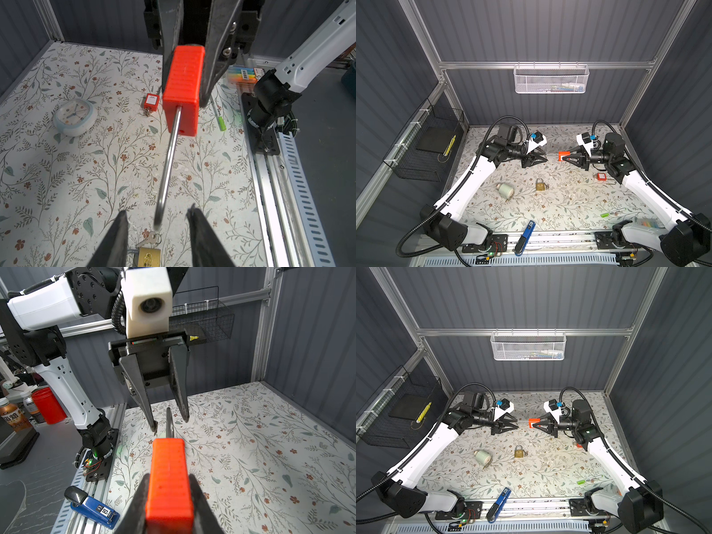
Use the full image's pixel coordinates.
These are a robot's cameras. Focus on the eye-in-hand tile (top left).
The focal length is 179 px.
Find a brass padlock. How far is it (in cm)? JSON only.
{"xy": [148, 260], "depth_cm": 31.8}
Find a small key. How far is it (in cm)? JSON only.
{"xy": [150, 239], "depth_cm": 34.9}
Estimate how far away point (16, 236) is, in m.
0.345
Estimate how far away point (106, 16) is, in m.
0.676
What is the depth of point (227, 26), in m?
0.121
